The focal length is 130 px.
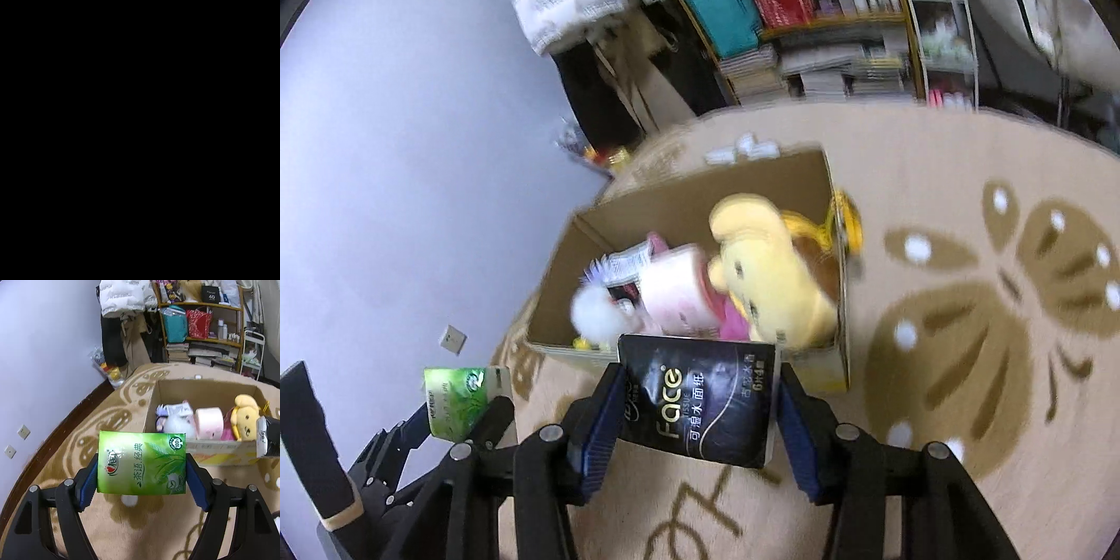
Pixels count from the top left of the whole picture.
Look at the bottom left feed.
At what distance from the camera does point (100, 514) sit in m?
0.206

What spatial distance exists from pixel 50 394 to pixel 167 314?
1.106m

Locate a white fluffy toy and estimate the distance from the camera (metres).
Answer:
(177, 423), 0.212 metres

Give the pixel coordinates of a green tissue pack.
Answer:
[141,463]

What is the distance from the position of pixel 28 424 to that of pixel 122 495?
3.233 feet

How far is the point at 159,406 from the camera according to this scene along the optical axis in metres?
0.287

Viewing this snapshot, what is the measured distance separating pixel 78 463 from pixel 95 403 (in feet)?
3.489

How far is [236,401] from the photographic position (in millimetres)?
196

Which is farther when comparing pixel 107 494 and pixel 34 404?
pixel 34 404

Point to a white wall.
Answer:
(26, 365)

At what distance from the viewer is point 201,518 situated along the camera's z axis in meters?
0.173

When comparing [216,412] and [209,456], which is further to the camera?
[216,412]

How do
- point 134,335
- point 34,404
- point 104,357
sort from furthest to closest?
point 104,357, point 134,335, point 34,404

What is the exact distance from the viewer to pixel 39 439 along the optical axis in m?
0.867

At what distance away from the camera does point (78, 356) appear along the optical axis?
3.201ft

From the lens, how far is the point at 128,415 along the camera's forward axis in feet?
1.260

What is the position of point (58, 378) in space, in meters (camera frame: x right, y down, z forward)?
(-0.664, -0.338, 0.896)

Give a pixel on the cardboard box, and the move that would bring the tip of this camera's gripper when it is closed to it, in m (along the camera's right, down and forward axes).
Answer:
[215,452], offset (0.120, 0.017, 0.055)

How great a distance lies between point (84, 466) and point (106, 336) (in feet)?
3.293

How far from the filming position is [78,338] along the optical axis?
35.65 inches

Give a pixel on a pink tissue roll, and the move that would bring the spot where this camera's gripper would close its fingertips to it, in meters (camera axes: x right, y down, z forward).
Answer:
[209, 421], offset (0.125, -0.033, 0.091)

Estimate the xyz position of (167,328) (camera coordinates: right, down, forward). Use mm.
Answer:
(217, -747, 886)

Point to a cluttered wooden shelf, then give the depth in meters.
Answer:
(205, 329), 0.791 meters
